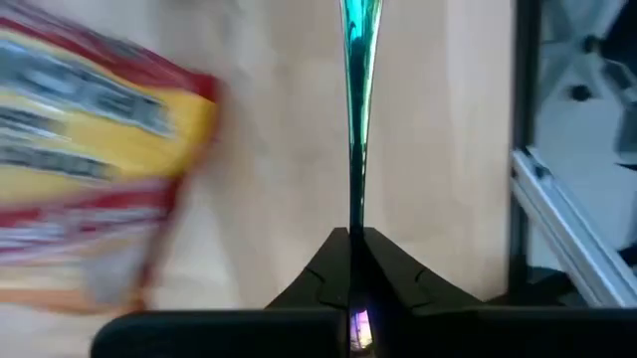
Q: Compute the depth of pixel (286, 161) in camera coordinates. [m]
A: 0.167m
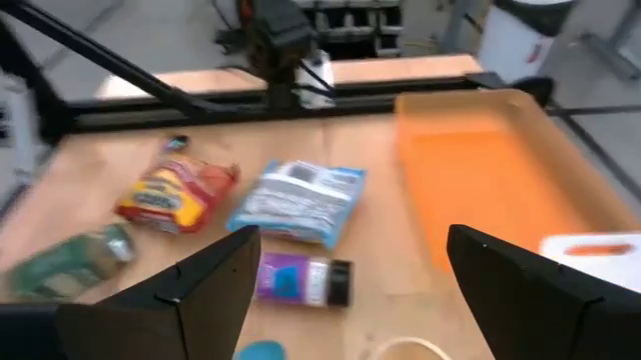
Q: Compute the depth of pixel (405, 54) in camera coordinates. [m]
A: 2.421m
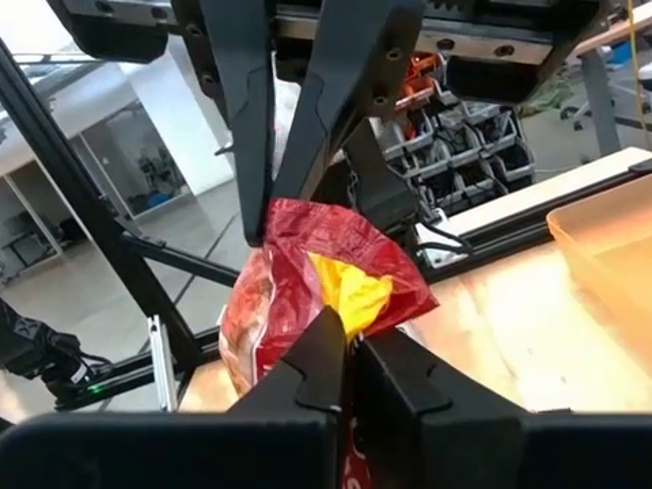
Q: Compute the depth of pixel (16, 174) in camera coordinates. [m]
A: 4.730m
